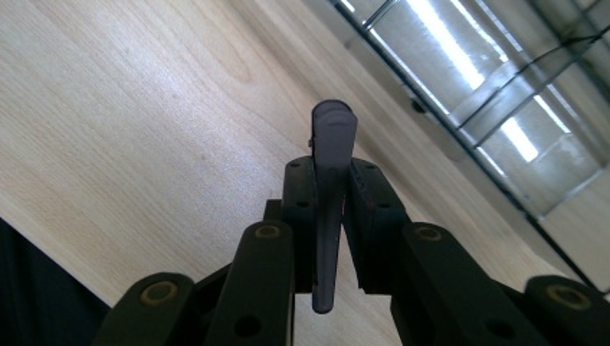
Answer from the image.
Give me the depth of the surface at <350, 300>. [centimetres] 16.0 cm
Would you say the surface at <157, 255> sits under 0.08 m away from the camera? No
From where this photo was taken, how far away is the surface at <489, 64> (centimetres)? 13.3 cm
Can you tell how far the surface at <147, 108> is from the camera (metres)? 0.140 m
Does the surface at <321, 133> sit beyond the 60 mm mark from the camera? Yes
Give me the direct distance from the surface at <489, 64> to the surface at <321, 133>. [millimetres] 93 mm
